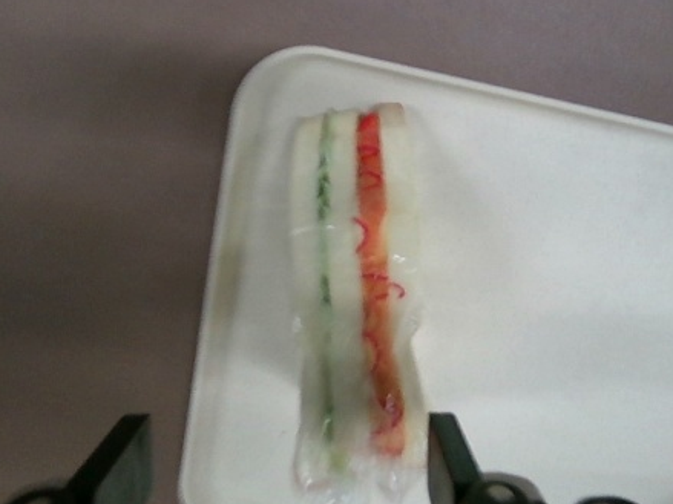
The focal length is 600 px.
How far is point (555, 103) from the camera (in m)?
0.262
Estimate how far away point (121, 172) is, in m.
0.278
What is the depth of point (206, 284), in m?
0.290
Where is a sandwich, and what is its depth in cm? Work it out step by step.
Location: (356, 299)
Endpoints: (351, 111), (360, 491)
Size in pixels = sqrt((360 - 351)^2 + (491 - 111)^2) = 380 px
Actual size: about 14.9 cm
Distance from the camera = focal length * actual size / size in pixels = 600 * 14.9 / 380 = 23.5 cm
